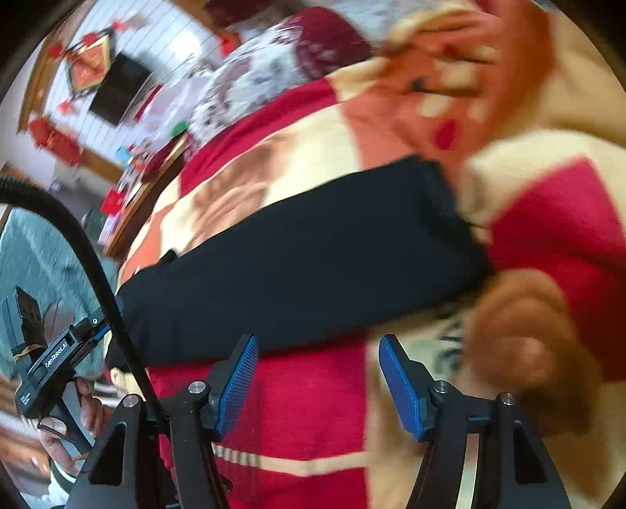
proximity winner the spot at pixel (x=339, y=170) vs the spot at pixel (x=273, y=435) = The spot at pixel (x=273, y=435).
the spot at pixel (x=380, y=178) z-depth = 15.7 centimetres.
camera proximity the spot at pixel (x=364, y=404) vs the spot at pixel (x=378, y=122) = The spot at pixel (x=364, y=404).
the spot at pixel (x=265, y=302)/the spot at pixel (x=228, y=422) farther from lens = The spot at pixel (x=265, y=302).
